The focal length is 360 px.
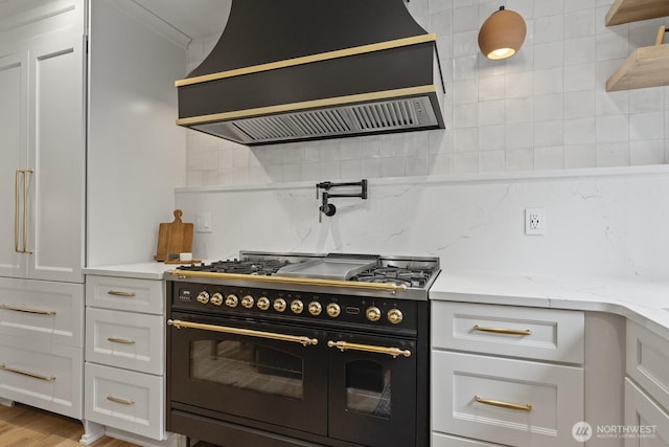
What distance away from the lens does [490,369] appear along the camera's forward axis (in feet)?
3.92

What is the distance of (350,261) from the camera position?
186 centimetres

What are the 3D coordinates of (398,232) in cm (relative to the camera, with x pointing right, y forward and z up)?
(33, 190, -5)

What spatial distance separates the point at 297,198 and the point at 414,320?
1073 mm

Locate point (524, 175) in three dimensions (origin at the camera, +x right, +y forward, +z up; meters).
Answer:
(0.87, 1.68, 0.22)

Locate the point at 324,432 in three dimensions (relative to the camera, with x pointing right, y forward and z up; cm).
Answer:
(-4, 139, -80)

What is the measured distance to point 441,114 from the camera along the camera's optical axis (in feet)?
5.51

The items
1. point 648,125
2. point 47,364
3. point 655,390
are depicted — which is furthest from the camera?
point 47,364

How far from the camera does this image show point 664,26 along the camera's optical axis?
57.5 inches

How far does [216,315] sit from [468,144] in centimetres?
144

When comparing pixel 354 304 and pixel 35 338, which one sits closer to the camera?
pixel 354 304

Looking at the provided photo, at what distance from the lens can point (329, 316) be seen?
1379 millimetres

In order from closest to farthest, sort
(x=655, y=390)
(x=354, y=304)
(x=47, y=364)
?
(x=655, y=390), (x=354, y=304), (x=47, y=364)

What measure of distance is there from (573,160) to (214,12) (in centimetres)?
209

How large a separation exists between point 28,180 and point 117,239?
542mm

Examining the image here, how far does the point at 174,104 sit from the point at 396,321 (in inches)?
78.7

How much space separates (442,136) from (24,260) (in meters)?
2.31

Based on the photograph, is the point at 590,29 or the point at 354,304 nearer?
the point at 354,304

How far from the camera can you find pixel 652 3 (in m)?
1.48

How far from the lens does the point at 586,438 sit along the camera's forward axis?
1.12m

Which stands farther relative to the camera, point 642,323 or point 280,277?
point 280,277

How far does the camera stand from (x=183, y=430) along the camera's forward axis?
1639mm

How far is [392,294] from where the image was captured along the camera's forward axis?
4.20ft
